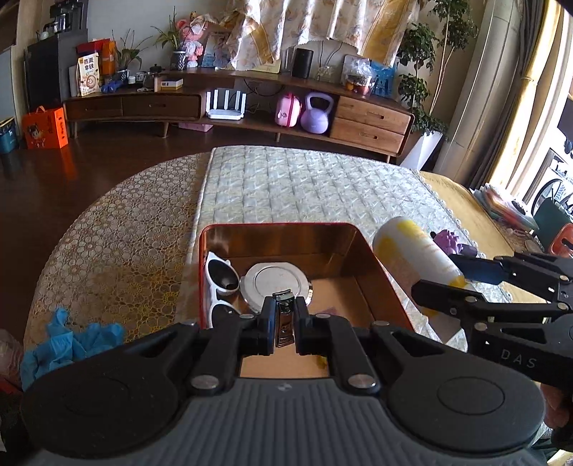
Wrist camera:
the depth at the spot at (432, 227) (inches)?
about 18.3 in

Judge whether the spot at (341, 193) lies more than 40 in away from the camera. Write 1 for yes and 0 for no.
0

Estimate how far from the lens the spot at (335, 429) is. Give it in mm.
about 44 mm

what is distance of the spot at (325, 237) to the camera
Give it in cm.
about 32.1 cm

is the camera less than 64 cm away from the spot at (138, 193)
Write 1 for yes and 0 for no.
1

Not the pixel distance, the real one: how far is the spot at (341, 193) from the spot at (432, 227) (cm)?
about 19.2 cm

